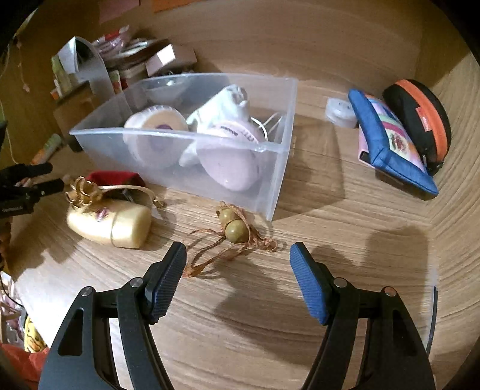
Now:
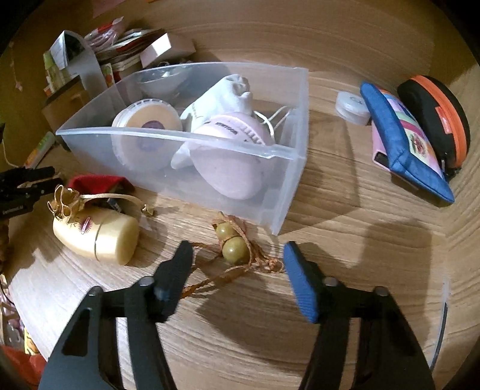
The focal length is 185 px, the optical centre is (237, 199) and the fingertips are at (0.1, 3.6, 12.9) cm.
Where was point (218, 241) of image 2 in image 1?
[221, 225]
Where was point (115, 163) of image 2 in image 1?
[128, 161]
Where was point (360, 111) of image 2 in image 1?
[348, 116]
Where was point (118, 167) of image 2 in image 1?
[131, 164]
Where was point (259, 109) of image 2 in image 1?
[256, 115]
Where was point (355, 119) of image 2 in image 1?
[343, 123]
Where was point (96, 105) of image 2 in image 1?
[105, 110]
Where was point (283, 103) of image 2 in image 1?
[276, 109]
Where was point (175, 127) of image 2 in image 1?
[183, 129]
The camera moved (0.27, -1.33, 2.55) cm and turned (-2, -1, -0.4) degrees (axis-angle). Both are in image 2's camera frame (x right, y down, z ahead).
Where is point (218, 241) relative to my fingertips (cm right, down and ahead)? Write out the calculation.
In image 1: (221, 225)
Lens distortion: small
With the camera's turn undone = (221, 225) rotated by (2, 1, 0.4) degrees = (224, 218)
Parallax in y = 218 - 241 = -23 px
Pixels from centre = 218 - 199 = 19 px
Depth = (focal length * move down - pixels from centre * move ahead) / parallax = (185 * (-1.33) - 19 * 2.55) / (-23) = (-246.05 - 48.45) / (-23) = -294.5 / (-23) = 12.8 cm
Right of the camera = (x - centre x) * depth / focal length = (218 - 237) * 12.8 / 185 = -1.3 cm
Down from the camera = (y - centre y) * depth / focal length = (241 - 199) * 12.8 / 185 = 2.9 cm
From the fingertips = (right, down, depth) - fingertips = (-1.3, 2.9, 12.8) - (0.1, 3.6, 12.9) = (-1.4, -0.7, -0.1) cm
Between the fingers? yes
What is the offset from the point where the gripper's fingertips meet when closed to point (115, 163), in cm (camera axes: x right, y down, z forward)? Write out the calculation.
In image 1: (128, 161)
Lens distortion: too large to triangulate
Estimated depth ~ 14.2 cm
Right of the camera ~ -11.2 cm
Down from the camera ~ -3.3 cm
From the fingertips = (right, down, depth) - fingertips = (-11.2, -3.3, 14.2) - (0.1, 3.6, 12.9) = (-11.3, -6.9, 1.3) cm
Between the fingers? no
